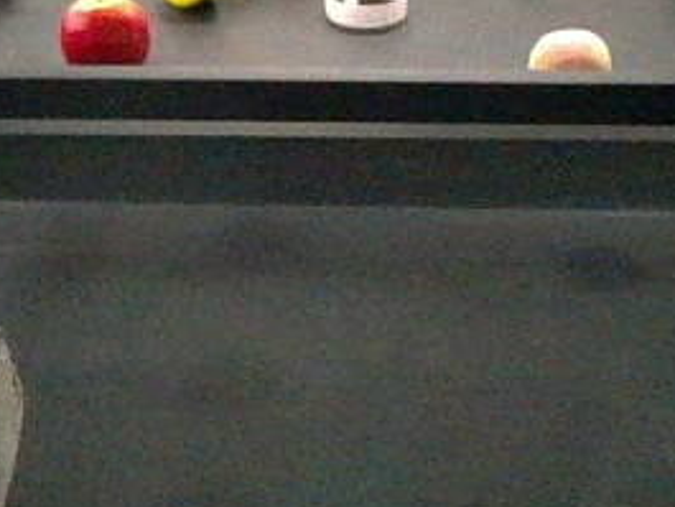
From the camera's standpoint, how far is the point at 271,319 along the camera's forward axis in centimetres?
74.9

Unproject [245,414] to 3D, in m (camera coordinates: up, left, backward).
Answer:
(-0.103, 0.060, -0.679)

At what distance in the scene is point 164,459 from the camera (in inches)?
25.57

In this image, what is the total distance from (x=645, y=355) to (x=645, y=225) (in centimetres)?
15.4

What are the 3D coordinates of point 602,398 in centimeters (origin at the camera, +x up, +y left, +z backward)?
(-9.4, -17.4, -68.5)

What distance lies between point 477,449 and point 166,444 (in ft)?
0.64

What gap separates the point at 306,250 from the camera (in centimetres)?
81.1

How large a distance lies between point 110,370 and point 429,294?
237 millimetres

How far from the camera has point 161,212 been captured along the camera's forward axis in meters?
0.85

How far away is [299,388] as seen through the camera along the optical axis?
27.34 inches

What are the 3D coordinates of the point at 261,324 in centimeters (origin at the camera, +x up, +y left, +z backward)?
(-5.0, 5.5, -74.4)

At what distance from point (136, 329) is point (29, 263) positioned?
125 millimetres

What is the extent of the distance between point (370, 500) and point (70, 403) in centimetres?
21.1

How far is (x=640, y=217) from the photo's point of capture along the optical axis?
2.747 ft

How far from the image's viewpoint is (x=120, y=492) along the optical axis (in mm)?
629

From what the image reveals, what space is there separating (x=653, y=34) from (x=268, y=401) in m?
0.67

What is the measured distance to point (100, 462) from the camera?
648mm

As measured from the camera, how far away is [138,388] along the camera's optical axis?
69.6 cm
